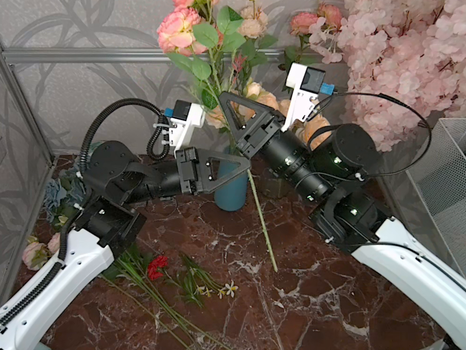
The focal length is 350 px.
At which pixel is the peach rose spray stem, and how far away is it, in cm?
(253, 22), 80.7 cm
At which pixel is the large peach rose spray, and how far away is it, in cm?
(253, 91), 56.2 cm
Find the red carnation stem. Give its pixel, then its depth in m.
(157, 265), 0.912 m
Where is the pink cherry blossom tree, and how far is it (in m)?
(415, 40), 0.741 m
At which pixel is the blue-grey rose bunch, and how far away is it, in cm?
(68, 188), 103.9 cm
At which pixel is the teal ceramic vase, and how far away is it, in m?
(231, 195), 0.991 m
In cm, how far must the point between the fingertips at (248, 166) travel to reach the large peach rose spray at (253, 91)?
13.3
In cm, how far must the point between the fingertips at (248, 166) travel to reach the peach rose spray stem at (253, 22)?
45.6
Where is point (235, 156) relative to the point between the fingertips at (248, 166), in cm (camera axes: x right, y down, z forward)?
-2.2, -1.5, -1.0
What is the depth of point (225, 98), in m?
0.512
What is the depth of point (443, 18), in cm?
58.2
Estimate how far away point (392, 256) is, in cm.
43.5
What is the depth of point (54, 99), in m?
1.089
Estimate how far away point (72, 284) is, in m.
0.460
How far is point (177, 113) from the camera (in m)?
0.528
